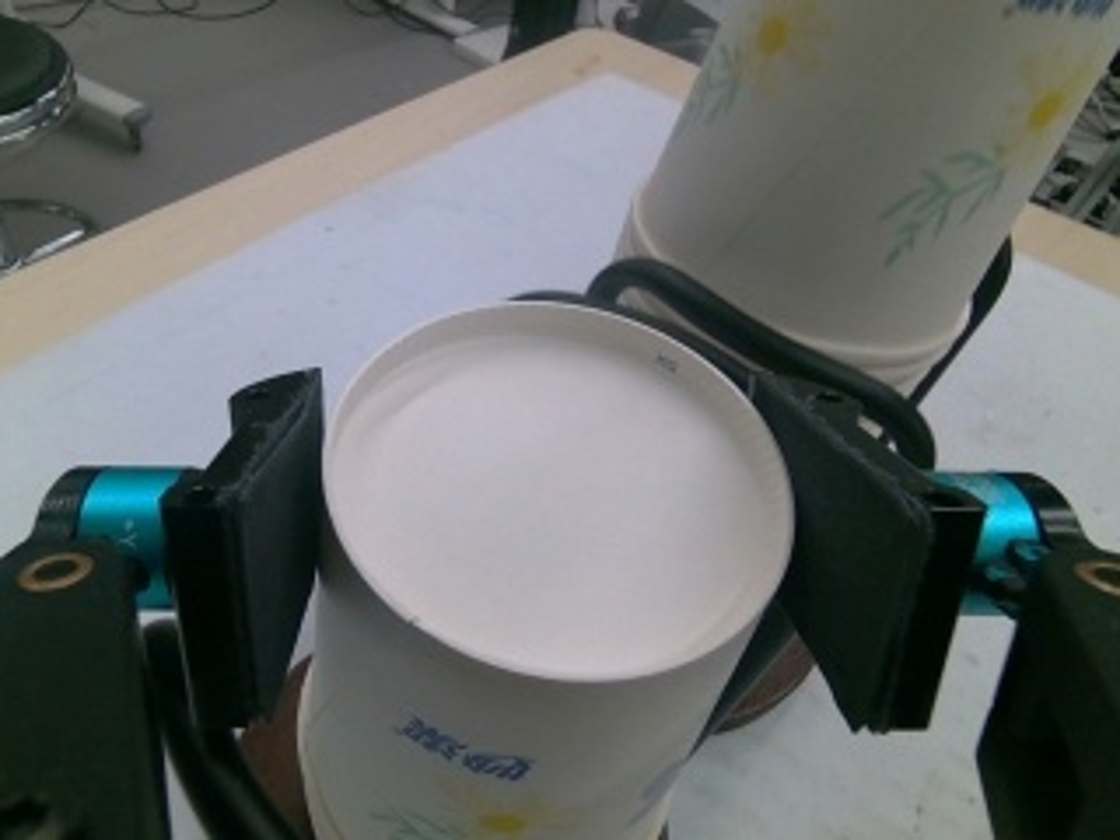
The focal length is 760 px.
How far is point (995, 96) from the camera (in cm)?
11.0
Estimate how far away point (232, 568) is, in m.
0.073
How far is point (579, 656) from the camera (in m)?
0.078
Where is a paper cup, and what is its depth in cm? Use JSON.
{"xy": [880, 113], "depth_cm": 11.4}
